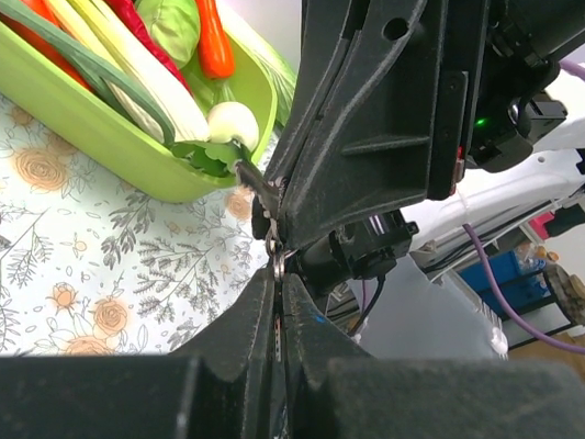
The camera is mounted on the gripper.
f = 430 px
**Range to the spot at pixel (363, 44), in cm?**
The depth is 14.8cm.

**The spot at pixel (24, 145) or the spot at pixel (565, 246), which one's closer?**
The nearer one is the spot at pixel (24, 145).

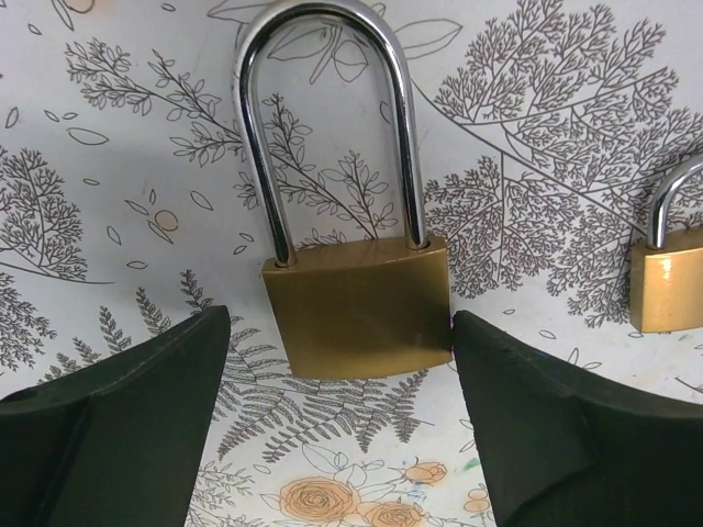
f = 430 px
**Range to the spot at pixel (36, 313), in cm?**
The depth is 15.7cm.

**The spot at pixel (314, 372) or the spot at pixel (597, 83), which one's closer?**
The nearer one is the spot at pixel (597, 83).

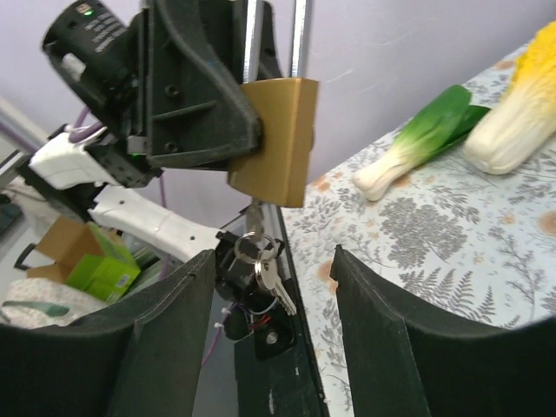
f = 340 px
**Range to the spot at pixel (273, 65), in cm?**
The depth is 18.1cm.

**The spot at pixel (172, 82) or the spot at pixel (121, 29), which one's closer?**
The nearer one is the spot at pixel (172, 82).

